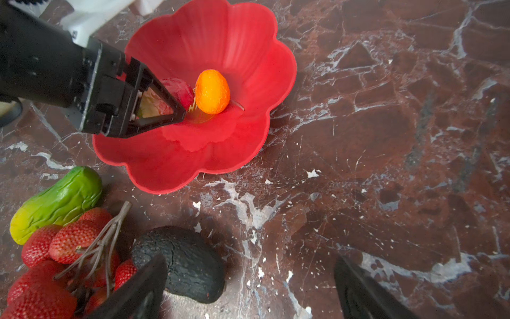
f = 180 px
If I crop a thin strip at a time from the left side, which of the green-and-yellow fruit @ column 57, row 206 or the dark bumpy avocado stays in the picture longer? The dark bumpy avocado
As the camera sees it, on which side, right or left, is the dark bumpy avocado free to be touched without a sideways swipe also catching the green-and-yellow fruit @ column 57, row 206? Right
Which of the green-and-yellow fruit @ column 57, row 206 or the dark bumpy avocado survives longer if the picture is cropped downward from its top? The dark bumpy avocado
